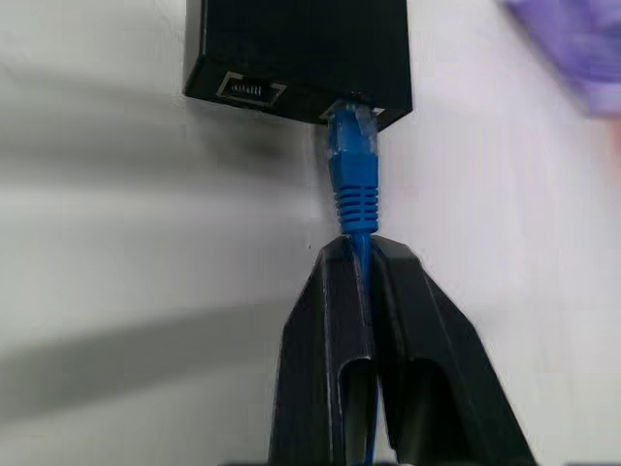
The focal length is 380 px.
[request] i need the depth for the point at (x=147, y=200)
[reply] Roughly 93 millimetres
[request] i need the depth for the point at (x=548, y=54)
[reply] Roughly 248 millimetres
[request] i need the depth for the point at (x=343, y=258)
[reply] Roughly 83 millimetres
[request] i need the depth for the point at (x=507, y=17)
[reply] Roughly 226 millimetres
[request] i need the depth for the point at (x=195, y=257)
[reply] Roughly 97 millimetres
